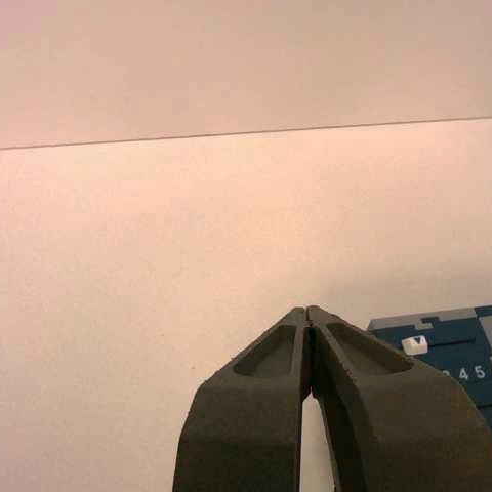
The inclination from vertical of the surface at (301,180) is 90 deg.
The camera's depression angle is 55 deg.
